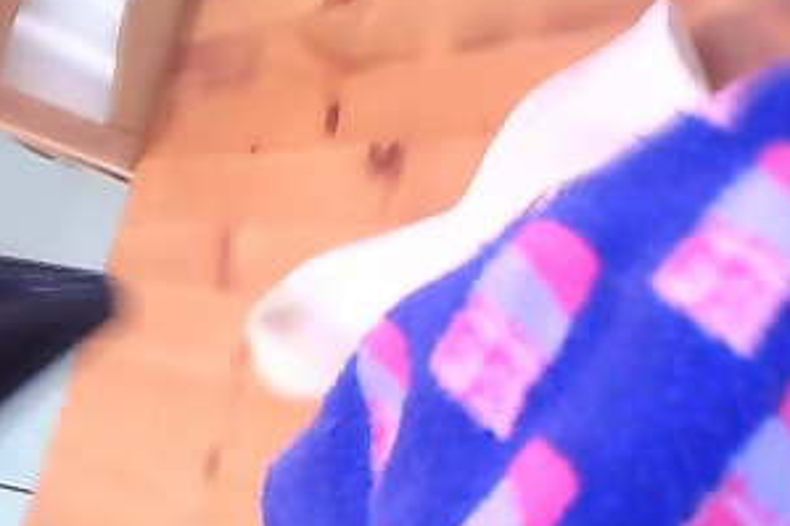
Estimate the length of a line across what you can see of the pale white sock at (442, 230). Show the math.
Real size ~ 22.2 cm
Edge pixels: (256, 371), (689, 45)
Size in the image = sqrt((689 - 256)**2 + (371 - 45)**2) = 542 px
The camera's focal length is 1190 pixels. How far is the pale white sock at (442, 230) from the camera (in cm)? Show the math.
Distance = focal length * real size / size in the image = 1190 * 22.2 / 542 = 48.7 cm
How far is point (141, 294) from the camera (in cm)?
84.2
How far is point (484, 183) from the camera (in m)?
0.496
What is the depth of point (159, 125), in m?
0.903
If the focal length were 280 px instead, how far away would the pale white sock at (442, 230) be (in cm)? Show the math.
Distance = focal length * real size / size in the image = 280 * 22.2 / 542 = 11.5 cm
